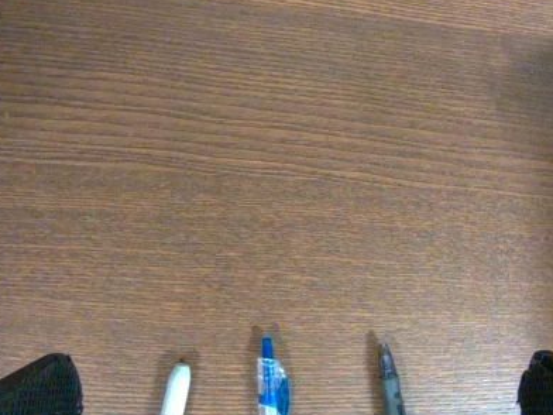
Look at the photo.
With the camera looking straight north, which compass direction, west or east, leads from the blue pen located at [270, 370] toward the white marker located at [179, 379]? west
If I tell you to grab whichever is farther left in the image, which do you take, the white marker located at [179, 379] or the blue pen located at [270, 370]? the white marker
